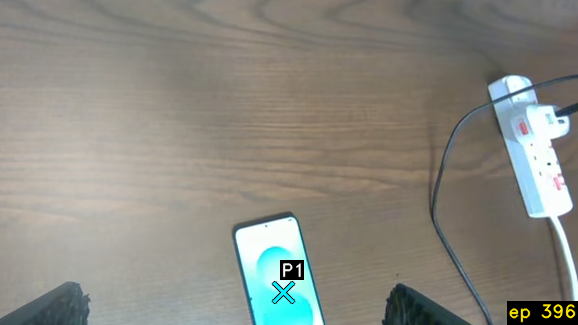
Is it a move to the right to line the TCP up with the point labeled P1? yes
